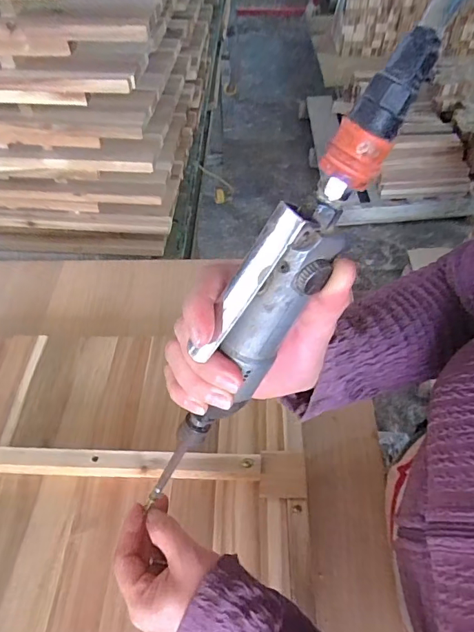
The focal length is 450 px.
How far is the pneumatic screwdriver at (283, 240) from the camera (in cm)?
24.1
